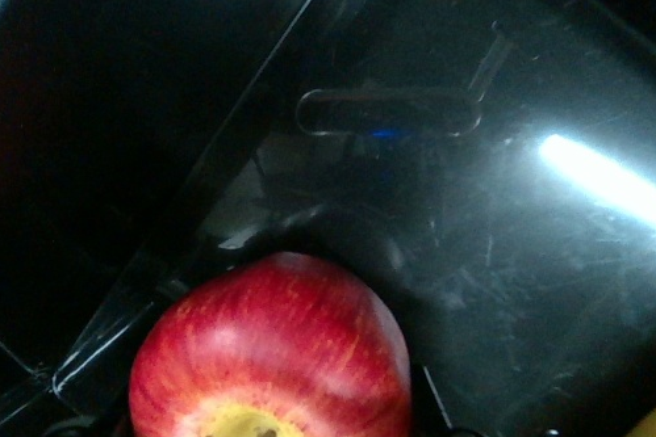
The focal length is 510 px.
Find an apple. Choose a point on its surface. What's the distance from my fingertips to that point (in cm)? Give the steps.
Where the fingertips would meet: at (282, 406), depth ≈ 16.4 cm
Apple: at (271, 391), depth ≈ 10.8 cm
Forward = object depth − fingertip depth = 10.8 − 16.4 = -5.6 cm
Right of the fingertips ≈ 0.1 cm
Down from the fingertips ≈ -2.5 cm
Distance = √(forward² + right² + down²) = √((-5.6)² + 0.1² + (-2.5)²) = 6.1 cm
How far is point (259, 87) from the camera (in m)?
0.158
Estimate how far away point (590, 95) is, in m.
0.144
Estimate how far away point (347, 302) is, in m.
0.121
